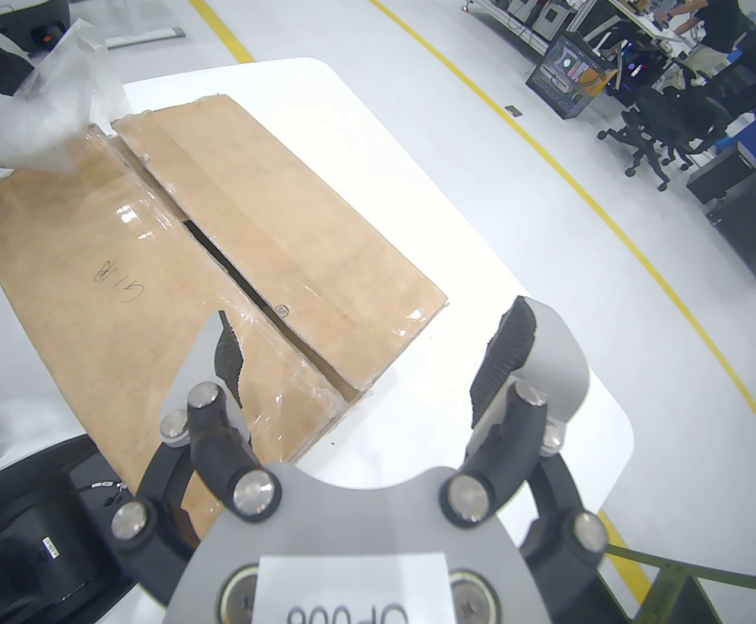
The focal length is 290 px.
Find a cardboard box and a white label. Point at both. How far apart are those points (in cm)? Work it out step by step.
Cardboard box: at (111, 282), depth ≈ 18.5 cm
White label: at (397, 588), depth ≈ 4.6 cm
Difference across the image ≈ 18.4 cm
Depth difference = 18.5 - 4.6 = 13.9 cm
Total distance = sqrt(difference across the image^2 + depth difference^2) = sqrt(18.4^2 + 13.9^2) = 23.1 cm
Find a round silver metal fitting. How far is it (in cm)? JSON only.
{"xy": [130, 519], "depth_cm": 6.0}
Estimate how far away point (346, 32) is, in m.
1.90
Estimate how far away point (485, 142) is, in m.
1.72
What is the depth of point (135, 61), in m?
1.35
